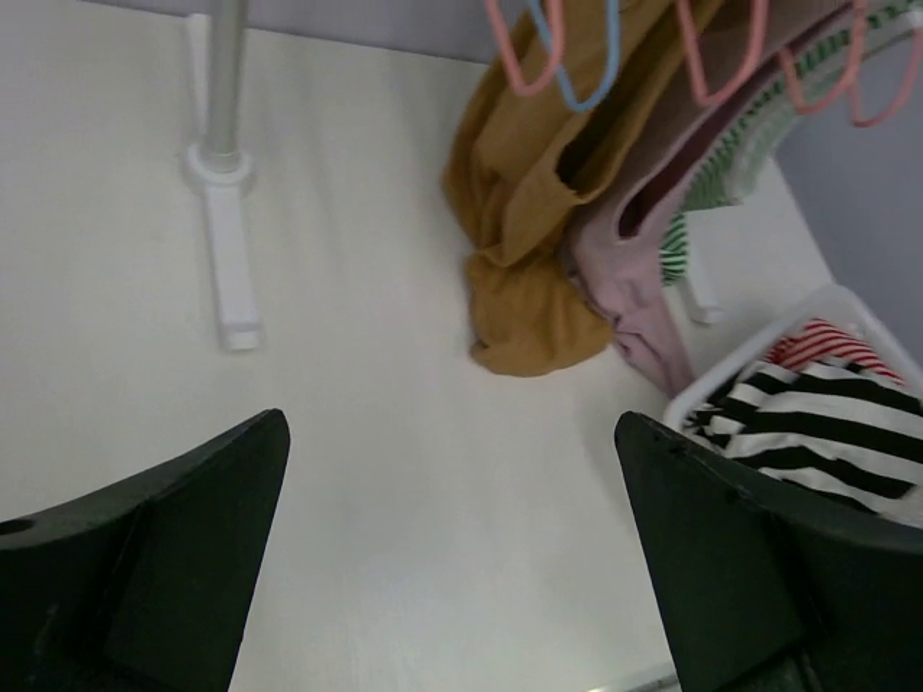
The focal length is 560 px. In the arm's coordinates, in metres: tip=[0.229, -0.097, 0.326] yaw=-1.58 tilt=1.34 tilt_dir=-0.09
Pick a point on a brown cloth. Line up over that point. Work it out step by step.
Brown cloth: at (511, 144)
Going straight down, the gripper lands at: (315, 553)
Gap right in the picture ≈ 0.115 m
Gap up in the picture ≈ 0.339 m
Picture right, in the arm's axes = (cos(yaw), sin(yaw)) = (cos(-1.58), sin(-1.58)) = (-0.009, -1.000)
Picture up, in the arm's axes = (-sin(yaw), cos(yaw)) = (1.000, -0.009)
Move = gap right * picture right + gap up * picture up = 0.115 * (-0.009, -1.000) + 0.339 * (1.000, -0.009) = (0.338, -0.118) m
Target = tip + move = (0.229, -0.097) + (0.338, -0.118) = (0.567, -0.215) m
Length of the move = sqrt(0.338^2 + (-0.118)^2) = 0.358 m
Lined up already (within 0.02 m)? 0.358 >= 0.02, so no
